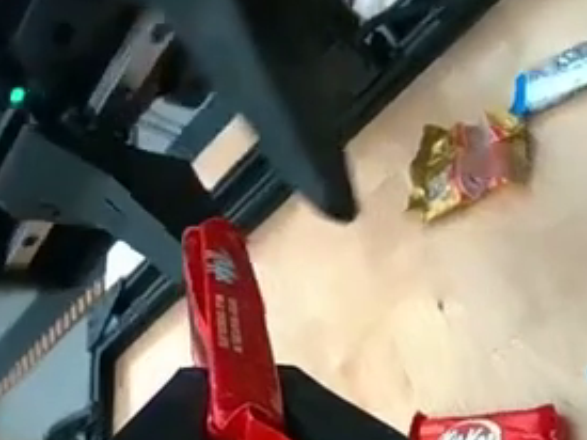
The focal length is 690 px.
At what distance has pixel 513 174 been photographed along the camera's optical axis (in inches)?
16.25

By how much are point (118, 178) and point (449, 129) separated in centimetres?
31.7

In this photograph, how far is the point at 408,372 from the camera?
40.5cm

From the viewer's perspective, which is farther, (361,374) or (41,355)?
(41,355)

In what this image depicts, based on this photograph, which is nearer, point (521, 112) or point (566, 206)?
point (566, 206)

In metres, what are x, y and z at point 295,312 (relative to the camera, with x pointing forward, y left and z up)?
(0.507, 0.000, -0.068)

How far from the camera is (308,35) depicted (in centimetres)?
18.0

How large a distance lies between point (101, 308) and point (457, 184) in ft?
1.404

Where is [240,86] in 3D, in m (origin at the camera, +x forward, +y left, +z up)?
(0.156, 0.012, 0.029)

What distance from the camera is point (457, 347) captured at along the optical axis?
390 millimetres

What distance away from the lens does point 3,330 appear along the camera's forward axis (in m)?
3.774

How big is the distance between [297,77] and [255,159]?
0.458m

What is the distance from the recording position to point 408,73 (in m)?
0.533

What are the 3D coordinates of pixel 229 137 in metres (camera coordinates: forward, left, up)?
(0.702, 0.067, 0.082)

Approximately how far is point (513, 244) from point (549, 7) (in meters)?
0.166

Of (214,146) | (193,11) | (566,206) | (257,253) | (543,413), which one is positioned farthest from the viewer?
(214,146)

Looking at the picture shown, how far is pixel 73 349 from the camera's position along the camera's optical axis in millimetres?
2929

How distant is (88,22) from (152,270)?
0.509m

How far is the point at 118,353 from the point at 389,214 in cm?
33.4

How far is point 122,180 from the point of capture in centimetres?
18.7

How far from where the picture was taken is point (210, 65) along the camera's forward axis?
15.9cm

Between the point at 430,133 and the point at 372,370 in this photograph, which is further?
the point at 430,133

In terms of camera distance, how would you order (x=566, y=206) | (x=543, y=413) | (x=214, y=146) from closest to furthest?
(x=543, y=413) < (x=566, y=206) < (x=214, y=146)
